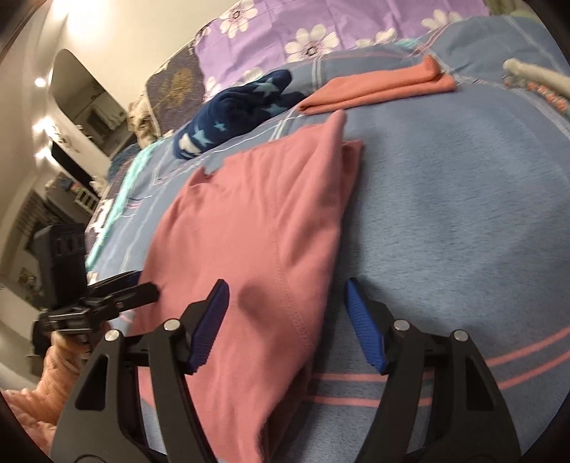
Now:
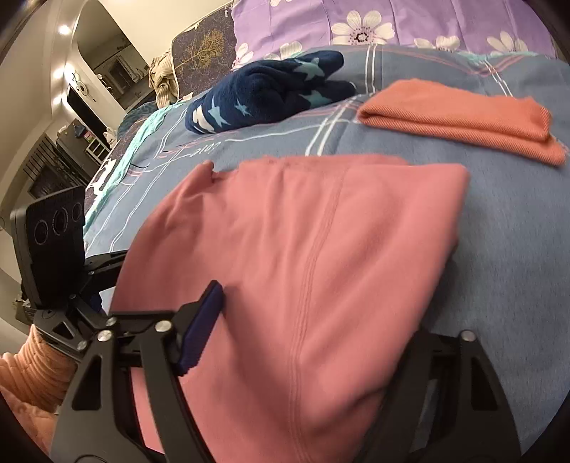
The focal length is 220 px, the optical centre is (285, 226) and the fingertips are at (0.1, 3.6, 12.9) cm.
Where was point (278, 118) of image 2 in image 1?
[248, 129]
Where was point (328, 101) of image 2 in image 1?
[285, 109]
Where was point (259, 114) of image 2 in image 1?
[234, 128]
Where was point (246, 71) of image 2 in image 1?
[218, 98]
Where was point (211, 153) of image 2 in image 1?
[202, 164]
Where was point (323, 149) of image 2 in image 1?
[279, 136]
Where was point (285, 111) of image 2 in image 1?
[253, 122]
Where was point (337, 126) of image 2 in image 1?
[287, 122]
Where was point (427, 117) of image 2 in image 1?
[343, 96]
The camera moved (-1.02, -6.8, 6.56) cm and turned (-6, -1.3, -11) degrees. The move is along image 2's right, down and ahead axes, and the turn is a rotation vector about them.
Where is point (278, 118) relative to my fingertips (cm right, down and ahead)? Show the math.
Match in image 1: (248, 129)
Lens distortion: too large to triangulate
Depth by eye ≈ 25.3 cm
Right of the camera ≈ -0.9 cm
Down from the camera ≈ -13.6 cm
From the fingertips = (right, down, depth) - fingertips = (-0.9, -13.6, 25.3) - (0.1, 3.6, 12.9) = (-1.0, -17.2, 12.4) cm
Would the fingertips close on that exact spot? no
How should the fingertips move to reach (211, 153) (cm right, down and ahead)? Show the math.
Match in image 1: (202, 164)
Lens distortion: too large to triangulate
Depth by eye ≈ 26.2 cm
Right of the camera ≈ -9.6 cm
Down from the camera ≈ -9.4 cm
From the fingertips = (right, down, depth) - fingertips = (-9.6, -9.4, 26.2) - (0.1, 3.6, 12.9) = (-9.7, -13.0, 13.3) cm
Would the fingertips close on that exact spot? no
